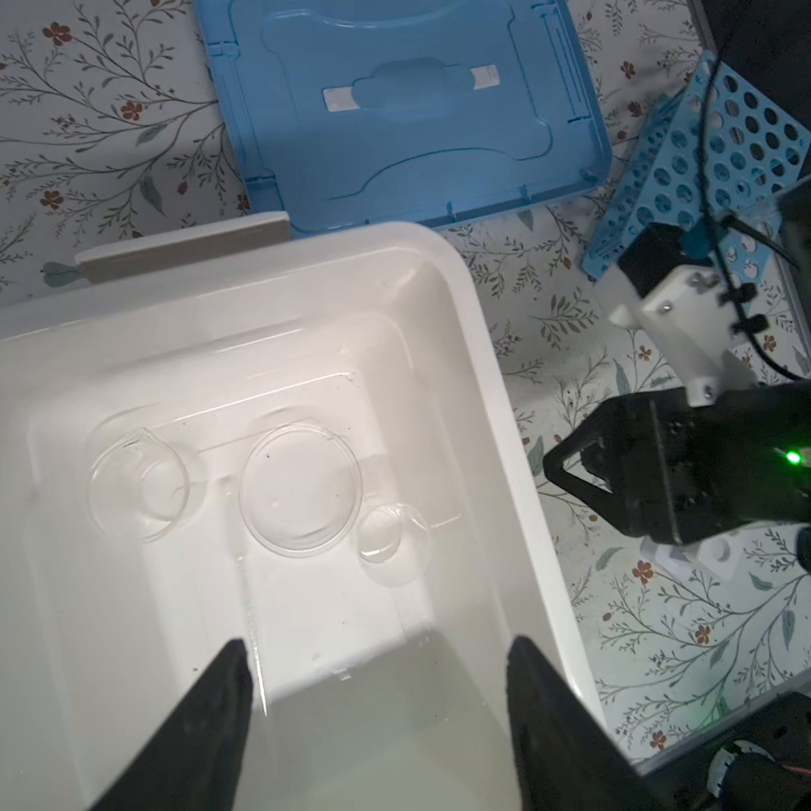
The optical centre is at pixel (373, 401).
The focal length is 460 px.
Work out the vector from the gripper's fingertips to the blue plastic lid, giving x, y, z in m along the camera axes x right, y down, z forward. 0.038, -0.293, 0.306
